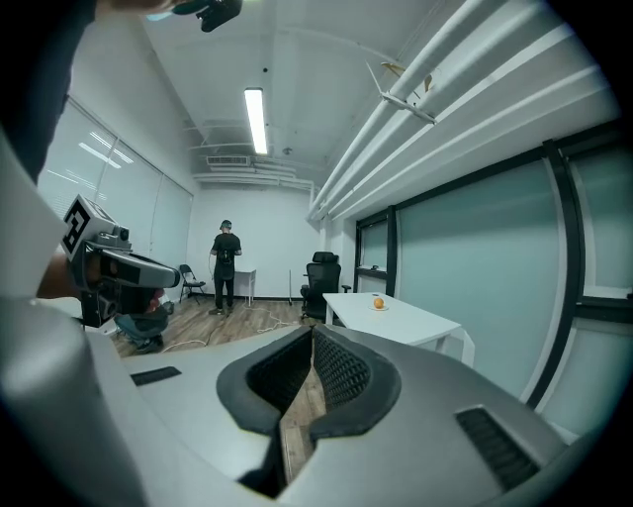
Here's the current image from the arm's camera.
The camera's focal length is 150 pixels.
The surface at <305, 192> sits 12.1 feet from the camera.
The food @ <376, 303> has a depth from the camera of 3.3 feet.
In camera coordinates, the surface at <383, 142> has a depth of 3.2 feet.
Measured from the camera, the surface at <294, 290> sits behind the surface at <440, 166> by 8.9 feet.
By my estimate, the surface at <410, 246> is 5.1 feet from the camera.
In this image, the depth of the surface at <417, 184> is roughly 3.8 feet.
